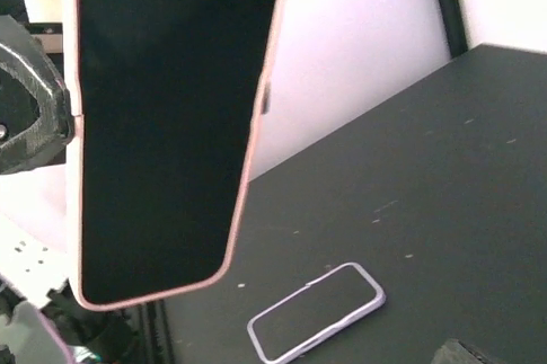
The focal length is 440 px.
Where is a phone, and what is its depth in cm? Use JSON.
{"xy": [170, 21], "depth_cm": 14.1}
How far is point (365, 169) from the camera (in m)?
0.68
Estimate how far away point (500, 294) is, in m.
0.42
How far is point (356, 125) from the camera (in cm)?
79.6
